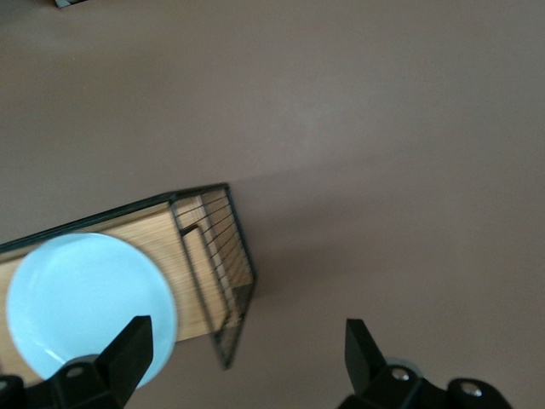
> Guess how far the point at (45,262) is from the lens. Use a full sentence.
Relative to the camera, the point at (45,262) sits at a depth of 0.359 m.
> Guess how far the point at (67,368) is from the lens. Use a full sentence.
Relative to the camera, the point at (67,368) sits at a depth of 0.105 m.
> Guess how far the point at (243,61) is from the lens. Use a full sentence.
Relative to the camera, the point at (243,61) sits at a depth of 0.485 m.
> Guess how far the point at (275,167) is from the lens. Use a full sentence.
Relative to the camera, the point at (275,167) sits at a depth of 0.502 m.
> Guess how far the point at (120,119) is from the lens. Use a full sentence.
Relative to the camera, the point at (120,119) sits at a depth of 0.504 m.
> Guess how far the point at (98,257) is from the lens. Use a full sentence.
Relative to the camera, the point at (98,257) sits at a depth of 0.359 m.
